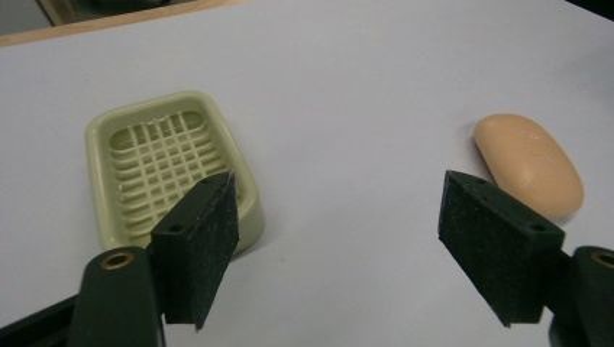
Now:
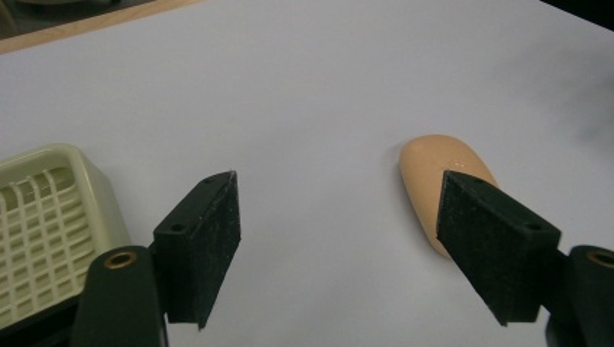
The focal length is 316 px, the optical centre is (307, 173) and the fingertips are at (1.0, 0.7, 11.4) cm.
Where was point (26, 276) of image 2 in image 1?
[175, 189]
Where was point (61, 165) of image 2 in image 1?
[193, 109]
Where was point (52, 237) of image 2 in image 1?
[190, 163]
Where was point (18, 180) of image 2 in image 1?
[159, 117]
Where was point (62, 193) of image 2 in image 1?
[193, 131]
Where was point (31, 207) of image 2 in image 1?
[169, 140]
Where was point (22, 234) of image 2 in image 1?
[166, 159]
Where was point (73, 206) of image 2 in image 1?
[203, 141]
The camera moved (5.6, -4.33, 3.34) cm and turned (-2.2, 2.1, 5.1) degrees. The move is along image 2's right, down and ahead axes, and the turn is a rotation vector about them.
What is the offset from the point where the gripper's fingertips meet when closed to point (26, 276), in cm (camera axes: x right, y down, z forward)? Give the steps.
Match in image 1: (175, 189)
Lens distortion: small
With the camera's turn undone = (175, 189) rotated by (2.2, -2.1, -5.1) degrees = (163, 189)
Shift in x = 163 - 26 = 137 px
Pixels from centre = 163 - 307 = -144 px
Depth = (focal length * move right - pixels from centre * move ahead) / shift = (316 * 5.6 - (-144) * 3.34) / 137 = (1769.6 - (-480.96)) / 137 = 2250.56 / 137 = 16.4 cm
Right of the camera = (x - centre x) * depth / focal length = (26 - 307) * 16.4 / 316 = -14.6 cm
Down from the camera = (y - centre y) * depth / focal length = (276 - 173) * 16.4 / 316 = 5.3 cm
Offset = (right, down, depth) - fingertips = (-14.6, 5.3, 16.4) - (1.0, 0.7, 11.4) = (-15.6, 4.6, 5.0) cm
Between the fingers? no
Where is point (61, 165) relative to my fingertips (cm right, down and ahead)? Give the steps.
Match in image 1: (193, 109)
Lens distortion: small
With the camera's turn undone = (193, 109) rotated by (2.2, -2.1, -5.1) degrees = (173, 106)
Shift in x = 173 - 61 = 112 px
Pixels from centre = 173 - 307 = -134 px
Depth = (focal length * move right - pixels from centre * move ahead) / shift = (316 * 5.6 - (-134) * 3.34) / 112 = (1769.6 - (-447.56)) / 112 = 2217.16 / 112 = 19.8 cm
Right of the camera ~ -15.6 cm
Down from the camera ~ -0.5 cm
Offset = (right, down, depth) - fingertips = (-15.6, -0.5, 19.8) - (1.0, 0.7, 11.4) = (-16.6, -1.2, 8.4) cm
Between the fingers? no
